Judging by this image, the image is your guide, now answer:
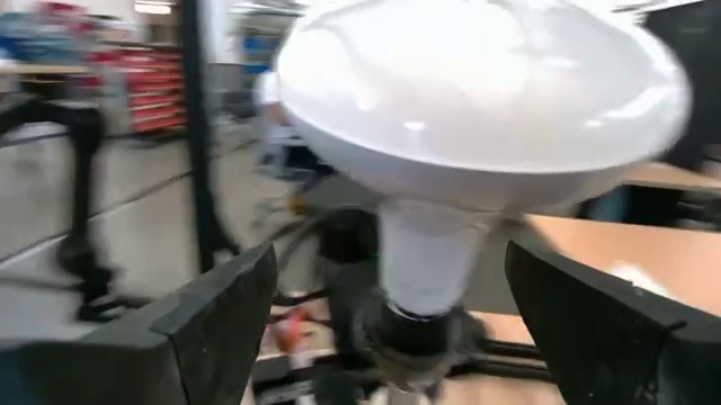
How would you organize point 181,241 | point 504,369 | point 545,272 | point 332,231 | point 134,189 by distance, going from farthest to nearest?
point 134,189 > point 181,241 > point 504,369 > point 332,231 > point 545,272

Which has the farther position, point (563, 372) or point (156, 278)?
point (156, 278)

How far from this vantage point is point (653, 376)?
0.06 meters

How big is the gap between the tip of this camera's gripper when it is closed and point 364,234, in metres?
0.20

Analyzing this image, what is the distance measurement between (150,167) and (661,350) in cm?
418.5

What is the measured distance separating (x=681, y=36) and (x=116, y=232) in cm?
351.6

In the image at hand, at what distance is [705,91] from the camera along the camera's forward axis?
1.78 m

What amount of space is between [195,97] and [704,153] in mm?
2315

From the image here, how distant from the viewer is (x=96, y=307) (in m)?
0.70

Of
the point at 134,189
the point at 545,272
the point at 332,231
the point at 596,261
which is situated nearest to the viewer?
the point at 545,272

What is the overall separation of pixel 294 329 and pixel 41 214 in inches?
121.47

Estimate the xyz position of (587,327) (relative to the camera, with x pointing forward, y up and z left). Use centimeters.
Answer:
(7.5, -2.6, -4.8)

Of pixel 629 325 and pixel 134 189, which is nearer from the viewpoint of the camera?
pixel 629 325

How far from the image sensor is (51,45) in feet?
10.44

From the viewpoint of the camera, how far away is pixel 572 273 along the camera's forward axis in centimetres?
8.0

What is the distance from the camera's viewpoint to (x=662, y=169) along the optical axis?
1.79 meters

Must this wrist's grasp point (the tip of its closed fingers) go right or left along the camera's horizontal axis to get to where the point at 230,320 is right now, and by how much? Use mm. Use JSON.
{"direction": "left", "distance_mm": 37}

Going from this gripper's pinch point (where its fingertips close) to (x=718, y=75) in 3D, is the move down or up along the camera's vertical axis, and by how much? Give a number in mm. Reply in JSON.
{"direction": "up", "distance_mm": 618}

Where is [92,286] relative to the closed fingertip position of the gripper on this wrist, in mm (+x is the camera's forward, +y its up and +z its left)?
(570, -142, 509)

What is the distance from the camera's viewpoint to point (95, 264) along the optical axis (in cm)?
66.6

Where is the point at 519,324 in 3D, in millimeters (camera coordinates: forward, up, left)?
(771, -263, -345)

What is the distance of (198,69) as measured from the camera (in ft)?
1.82

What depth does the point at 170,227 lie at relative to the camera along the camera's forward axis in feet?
8.24

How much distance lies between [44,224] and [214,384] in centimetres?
327.2

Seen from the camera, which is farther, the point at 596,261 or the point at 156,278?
the point at 156,278

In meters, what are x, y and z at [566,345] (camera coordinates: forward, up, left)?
(0.082, -0.033, -0.047)

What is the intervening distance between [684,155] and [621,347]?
246.3 centimetres
